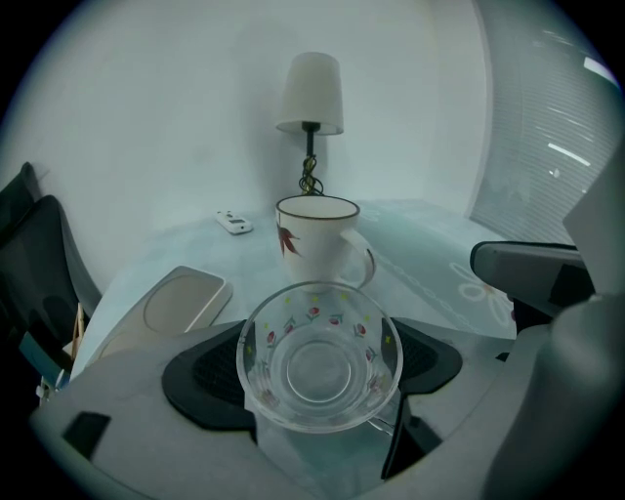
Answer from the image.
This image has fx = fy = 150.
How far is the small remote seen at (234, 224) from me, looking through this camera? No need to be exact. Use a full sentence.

The camera sees the small remote seen at (234, 224) at a depth of 27 cm.

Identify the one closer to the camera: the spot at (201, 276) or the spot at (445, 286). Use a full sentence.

Of the spot at (201, 276) and the spot at (445, 286), the lower depth value goes to the spot at (201, 276).

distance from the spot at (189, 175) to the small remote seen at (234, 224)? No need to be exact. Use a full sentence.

The vector from the spot at (189, 175) to the small remote seen at (234, 224) has a length of 20 cm.

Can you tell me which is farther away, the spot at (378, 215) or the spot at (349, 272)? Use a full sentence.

In this photo, of the spot at (378, 215) and the spot at (349, 272), the more distant one is the spot at (378, 215).

